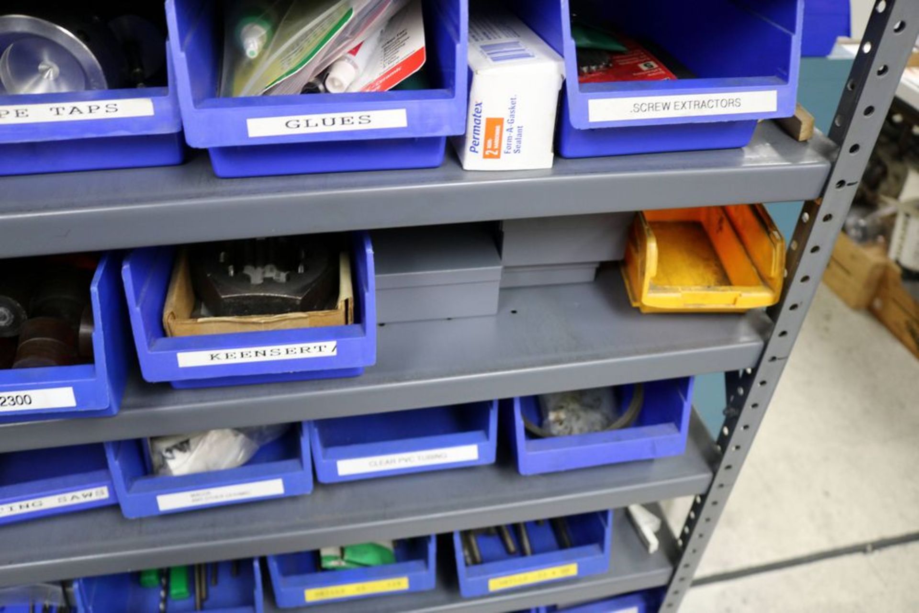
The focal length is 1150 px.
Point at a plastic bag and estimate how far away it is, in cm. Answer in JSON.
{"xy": [209, 450], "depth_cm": 73.6}
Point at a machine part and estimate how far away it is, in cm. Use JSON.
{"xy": [264, 275], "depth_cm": 66.2}
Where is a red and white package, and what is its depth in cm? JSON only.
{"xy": [630, 66], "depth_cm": 68.4}
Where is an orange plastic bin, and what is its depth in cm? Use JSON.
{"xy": [705, 259], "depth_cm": 75.9}
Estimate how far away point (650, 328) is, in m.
0.718
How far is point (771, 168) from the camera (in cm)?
62.0
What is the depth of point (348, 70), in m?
0.604
